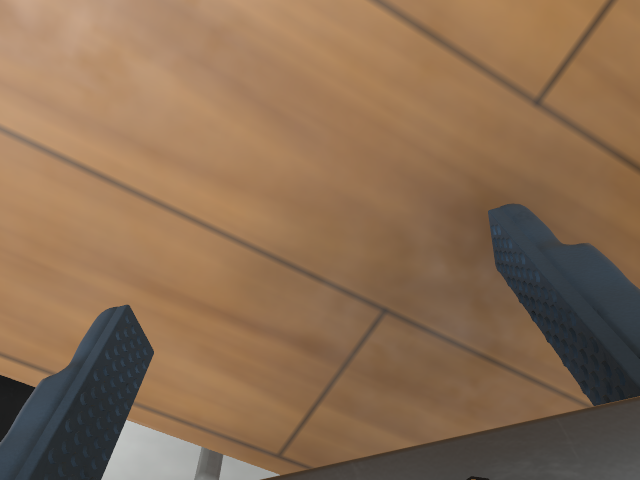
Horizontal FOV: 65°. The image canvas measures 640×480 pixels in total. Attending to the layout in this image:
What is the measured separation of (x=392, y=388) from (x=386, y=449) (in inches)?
1.90

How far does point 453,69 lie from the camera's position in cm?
20.8

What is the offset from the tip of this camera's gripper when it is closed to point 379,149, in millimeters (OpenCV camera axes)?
(29, -54, 68)

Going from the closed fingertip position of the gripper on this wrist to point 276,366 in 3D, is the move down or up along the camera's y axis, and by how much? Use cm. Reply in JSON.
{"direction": "down", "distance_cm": 5.5}

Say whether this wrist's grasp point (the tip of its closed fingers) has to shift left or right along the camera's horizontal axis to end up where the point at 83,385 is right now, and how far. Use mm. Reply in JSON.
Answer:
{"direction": "left", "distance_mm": 55}

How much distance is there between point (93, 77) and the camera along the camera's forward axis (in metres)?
0.205

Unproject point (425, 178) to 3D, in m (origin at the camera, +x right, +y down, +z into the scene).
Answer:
(0.048, -0.028, 0.228)

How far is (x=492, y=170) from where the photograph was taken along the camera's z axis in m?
0.228

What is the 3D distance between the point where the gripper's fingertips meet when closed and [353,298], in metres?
0.105

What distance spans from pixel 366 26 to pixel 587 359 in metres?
0.153

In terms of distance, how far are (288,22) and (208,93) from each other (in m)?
0.044

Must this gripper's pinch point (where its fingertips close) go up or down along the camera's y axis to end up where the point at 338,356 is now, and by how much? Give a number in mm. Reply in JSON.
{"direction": "down", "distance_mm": 49}

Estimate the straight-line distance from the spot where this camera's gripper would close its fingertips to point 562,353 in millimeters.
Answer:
72

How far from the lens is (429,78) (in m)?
0.209

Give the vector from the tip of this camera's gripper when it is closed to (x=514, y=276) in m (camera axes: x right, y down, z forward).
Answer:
(0.055, -0.004, -0.020)

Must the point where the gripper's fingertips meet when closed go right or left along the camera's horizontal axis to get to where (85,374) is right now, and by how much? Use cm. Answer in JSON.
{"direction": "left", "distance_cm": 5.6}

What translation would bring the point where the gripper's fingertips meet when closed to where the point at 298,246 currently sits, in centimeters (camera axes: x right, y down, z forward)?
(-0.8, -1.1, 8.8)

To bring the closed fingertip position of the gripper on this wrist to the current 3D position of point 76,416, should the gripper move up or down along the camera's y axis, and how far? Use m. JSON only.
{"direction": "down", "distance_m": 0.027}

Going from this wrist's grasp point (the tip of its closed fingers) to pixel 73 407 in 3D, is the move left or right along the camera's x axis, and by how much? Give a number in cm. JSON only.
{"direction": "left", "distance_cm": 5.5}

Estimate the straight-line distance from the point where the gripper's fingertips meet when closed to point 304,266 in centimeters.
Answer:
9.3
